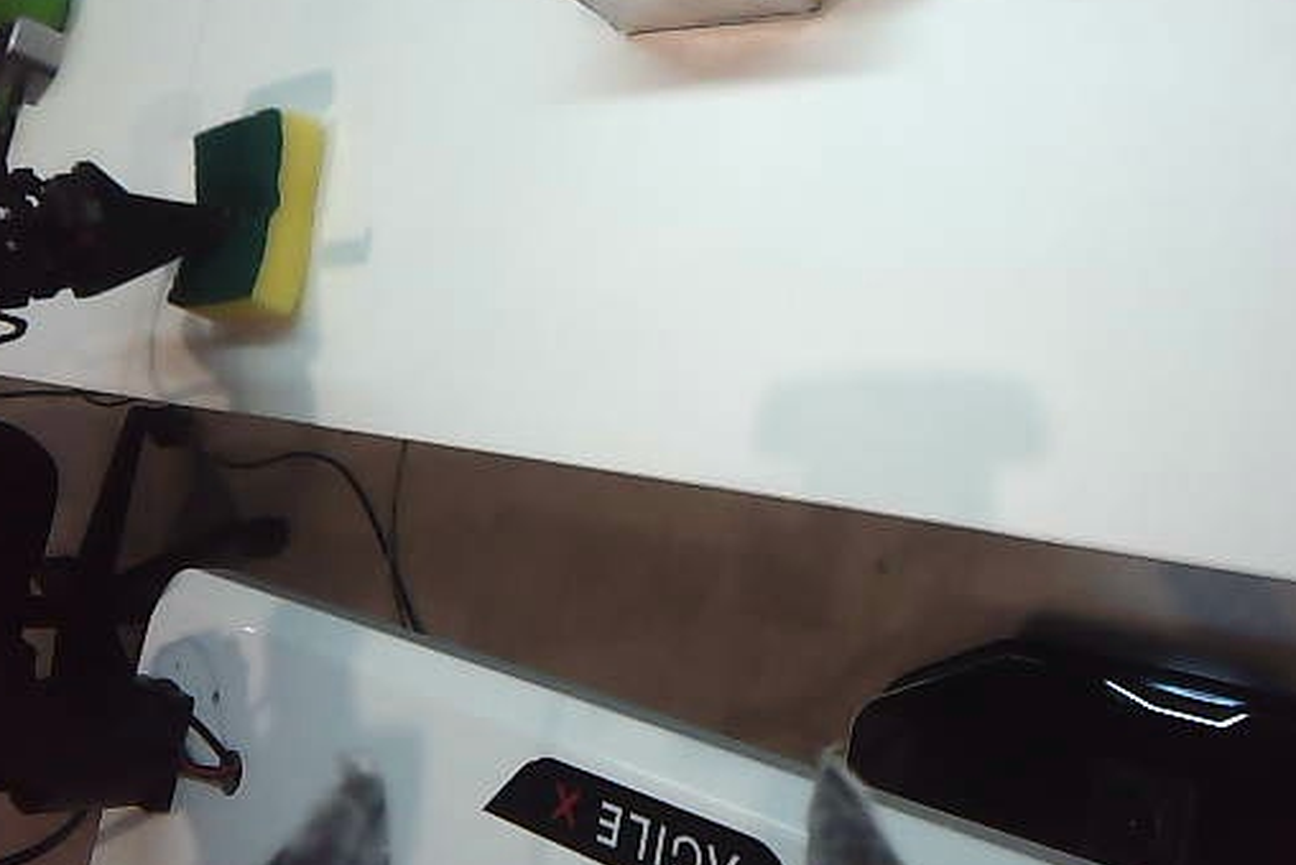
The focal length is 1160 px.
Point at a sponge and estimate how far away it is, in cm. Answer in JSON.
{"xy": [258, 162], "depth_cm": 59.0}
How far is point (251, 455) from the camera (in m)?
2.01
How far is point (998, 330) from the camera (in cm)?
36.0
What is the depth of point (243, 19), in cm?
68.3
